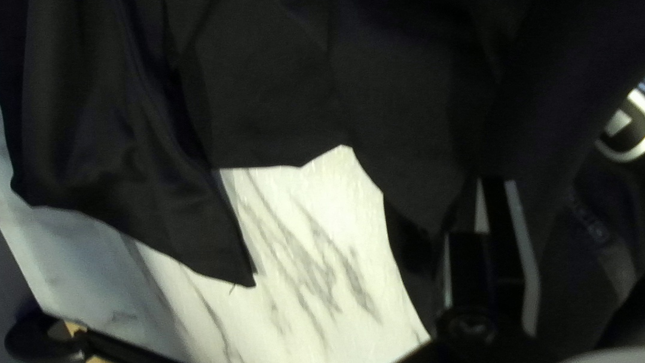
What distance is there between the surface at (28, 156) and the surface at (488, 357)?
39.8 centimetres.
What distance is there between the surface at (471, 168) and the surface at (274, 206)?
17.2 centimetres.
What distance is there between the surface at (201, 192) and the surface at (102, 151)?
7.3 centimetres.
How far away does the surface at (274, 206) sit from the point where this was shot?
39.5 centimetres.
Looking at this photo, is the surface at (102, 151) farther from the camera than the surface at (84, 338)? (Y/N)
N.
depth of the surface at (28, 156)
43.7 centimetres.
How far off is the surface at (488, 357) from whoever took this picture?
9.7 centimetres.
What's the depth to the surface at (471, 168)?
24.6 centimetres.
